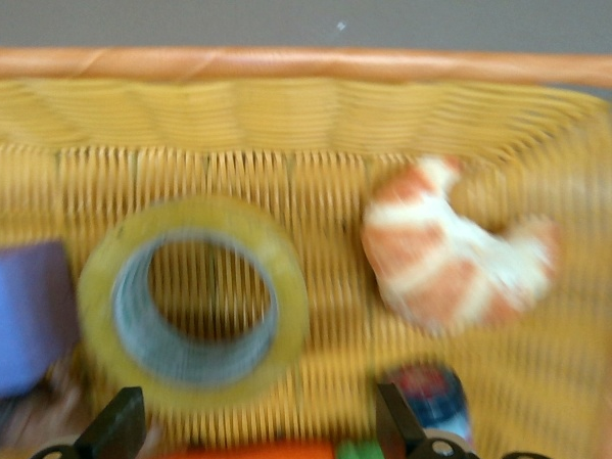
[request] Would panning the wrist camera slightly right bring the tape nearer the image centre?
[reply] no
[request] If I stand where the camera is, which way do I move my hand to go from the croissant to the tape, right or left?
[reply] left
[request] Drag the croissant horizontally toward the nearest side edge of the frame. Which of its sides is at the front, left or right?
[reply] right
